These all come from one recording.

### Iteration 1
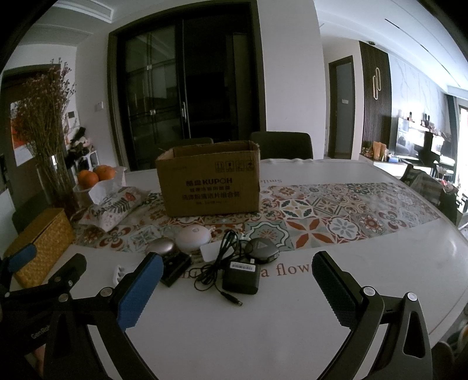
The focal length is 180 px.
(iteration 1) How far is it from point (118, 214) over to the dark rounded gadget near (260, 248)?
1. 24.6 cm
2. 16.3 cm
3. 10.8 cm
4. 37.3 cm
4
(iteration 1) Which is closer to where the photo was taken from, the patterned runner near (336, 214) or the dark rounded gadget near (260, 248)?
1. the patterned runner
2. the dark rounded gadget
2

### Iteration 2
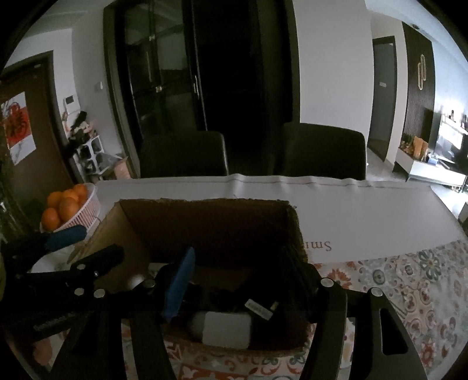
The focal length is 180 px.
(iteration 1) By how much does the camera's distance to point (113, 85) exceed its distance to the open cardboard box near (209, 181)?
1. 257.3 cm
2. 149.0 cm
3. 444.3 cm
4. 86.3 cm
4
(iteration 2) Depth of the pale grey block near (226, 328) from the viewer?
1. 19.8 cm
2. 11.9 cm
1
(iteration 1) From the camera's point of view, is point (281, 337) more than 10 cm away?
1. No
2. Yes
2
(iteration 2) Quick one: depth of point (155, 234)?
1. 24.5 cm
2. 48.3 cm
1
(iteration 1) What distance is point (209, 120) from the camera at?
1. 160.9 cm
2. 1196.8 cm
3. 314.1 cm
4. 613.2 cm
1
